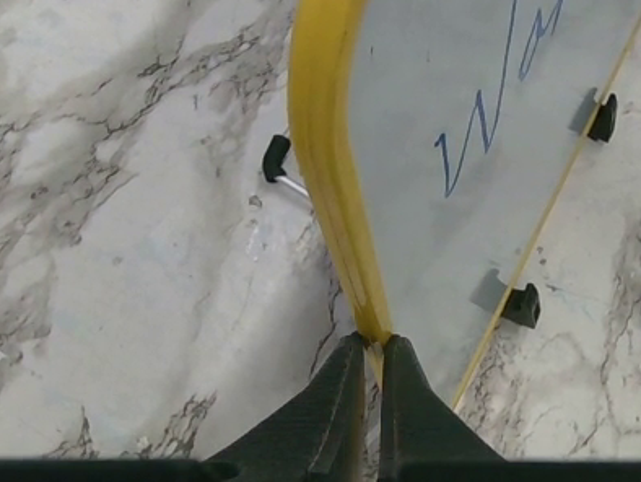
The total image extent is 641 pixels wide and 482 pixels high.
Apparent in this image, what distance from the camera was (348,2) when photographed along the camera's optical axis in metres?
0.075

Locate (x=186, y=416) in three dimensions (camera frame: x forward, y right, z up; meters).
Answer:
(0.310, -0.063, -0.083)

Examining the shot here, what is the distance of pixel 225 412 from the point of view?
0.313 metres

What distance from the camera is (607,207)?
38.8 cm

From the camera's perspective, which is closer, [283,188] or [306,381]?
[306,381]

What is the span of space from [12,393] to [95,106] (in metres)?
0.148

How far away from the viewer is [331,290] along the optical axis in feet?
1.118

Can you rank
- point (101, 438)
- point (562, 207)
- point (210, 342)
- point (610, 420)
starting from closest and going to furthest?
point (101, 438) < point (210, 342) < point (610, 420) < point (562, 207)

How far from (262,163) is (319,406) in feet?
0.874

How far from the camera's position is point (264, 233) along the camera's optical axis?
34.5 centimetres

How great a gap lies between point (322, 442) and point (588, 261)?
0.332m

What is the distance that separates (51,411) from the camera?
0.990 feet

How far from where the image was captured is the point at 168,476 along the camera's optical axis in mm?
35

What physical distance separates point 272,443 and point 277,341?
244mm

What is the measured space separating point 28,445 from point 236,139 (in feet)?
0.590

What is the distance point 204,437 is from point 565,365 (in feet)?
0.659

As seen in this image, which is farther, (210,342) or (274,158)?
(274,158)

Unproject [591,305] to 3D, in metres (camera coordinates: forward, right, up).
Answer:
(0.365, 0.162, -0.038)

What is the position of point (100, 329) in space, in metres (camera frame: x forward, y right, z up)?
(0.316, -0.104, -0.043)

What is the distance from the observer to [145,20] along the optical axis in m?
0.373

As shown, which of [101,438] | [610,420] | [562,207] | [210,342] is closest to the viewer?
[101,438]

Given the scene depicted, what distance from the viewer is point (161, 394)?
1.022 ft

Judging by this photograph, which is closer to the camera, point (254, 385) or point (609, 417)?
point (254, 385)
